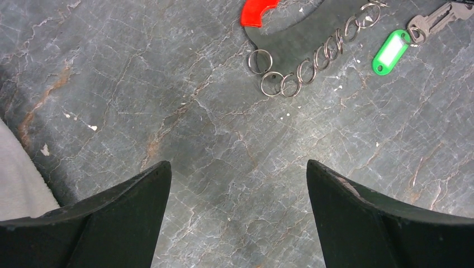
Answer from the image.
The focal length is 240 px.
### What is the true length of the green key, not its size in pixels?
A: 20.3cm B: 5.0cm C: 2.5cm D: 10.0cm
B

